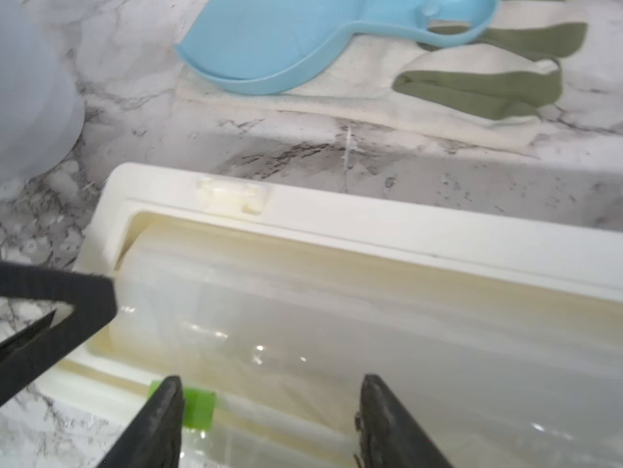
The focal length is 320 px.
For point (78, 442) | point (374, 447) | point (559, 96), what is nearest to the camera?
point (374, 447)

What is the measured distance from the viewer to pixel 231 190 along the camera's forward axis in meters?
0.12

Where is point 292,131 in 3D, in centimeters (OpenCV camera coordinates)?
(-1.4, -6.6, 21.8)

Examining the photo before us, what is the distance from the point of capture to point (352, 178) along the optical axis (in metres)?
0.20

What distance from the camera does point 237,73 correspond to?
224mm

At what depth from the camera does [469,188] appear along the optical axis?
19.9 centimetres

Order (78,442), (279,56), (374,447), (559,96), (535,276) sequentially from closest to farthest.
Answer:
(374,447) < (535,276) < (78,442) < (559,96) < (279,56)

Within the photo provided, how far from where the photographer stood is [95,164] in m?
0.23

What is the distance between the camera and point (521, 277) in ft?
0.37

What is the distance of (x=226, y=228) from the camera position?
123 mm

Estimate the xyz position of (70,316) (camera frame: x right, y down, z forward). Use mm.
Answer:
(-80, 26, 96)

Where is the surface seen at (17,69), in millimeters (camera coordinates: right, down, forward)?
(-181, -94, 167)

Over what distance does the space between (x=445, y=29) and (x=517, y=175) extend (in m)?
0.09

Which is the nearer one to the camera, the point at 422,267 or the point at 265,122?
the point at 422,267

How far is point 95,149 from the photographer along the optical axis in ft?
0.75

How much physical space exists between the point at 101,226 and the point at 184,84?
0.495ft

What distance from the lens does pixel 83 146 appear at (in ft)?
0.76

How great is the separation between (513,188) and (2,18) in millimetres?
307

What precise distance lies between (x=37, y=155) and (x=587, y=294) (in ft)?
1.00

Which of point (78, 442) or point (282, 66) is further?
point (282, 66)

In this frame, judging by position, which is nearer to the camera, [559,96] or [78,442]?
[78,442]

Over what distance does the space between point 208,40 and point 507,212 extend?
0.753 ft

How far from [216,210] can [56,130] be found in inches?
7.23
